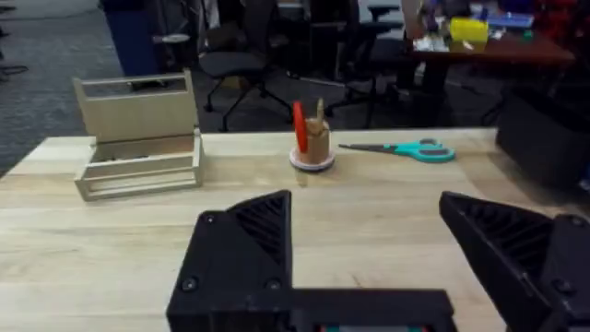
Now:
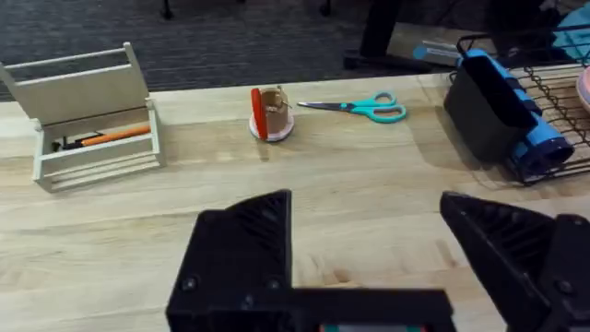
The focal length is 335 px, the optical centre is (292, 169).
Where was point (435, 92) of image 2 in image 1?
[486, 142]
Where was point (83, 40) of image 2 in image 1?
hidden
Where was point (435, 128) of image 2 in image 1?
[489, 169]
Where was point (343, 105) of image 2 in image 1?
[386, 146]
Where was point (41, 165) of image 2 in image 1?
[85, 170]
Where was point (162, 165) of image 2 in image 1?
[199, 184]
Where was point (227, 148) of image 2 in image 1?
[265, 175]
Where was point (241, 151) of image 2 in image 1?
[279, 178]
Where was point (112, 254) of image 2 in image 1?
[128, 256]
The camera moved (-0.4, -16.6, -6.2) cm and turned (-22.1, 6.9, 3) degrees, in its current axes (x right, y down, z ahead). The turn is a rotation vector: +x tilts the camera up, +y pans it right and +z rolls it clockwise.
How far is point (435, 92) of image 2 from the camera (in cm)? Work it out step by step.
Same point in image 1: (486, 142)
Lens distortion: small
Without the rotation = (486, 142) rotated by (22.1, -6.9, -3) degrees = (449, -3)
Disparity in y = -3 − 92 = -95 px
Pixels from centre = -3 − 169 = -172 px
Depth = (focal length × move down − pixels from centre × move ahead) / disparity = (335 × (-16.6) − (-172) × (-6.2)) / (-95) = (-5561 − 1066.4) / (-95) = -6627.4 / (-95) = 69.8 cm
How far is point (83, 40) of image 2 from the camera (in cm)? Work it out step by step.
Same point in image 1: hidden, so can't triangulate
Depth by eye ≈ 206.2 cm
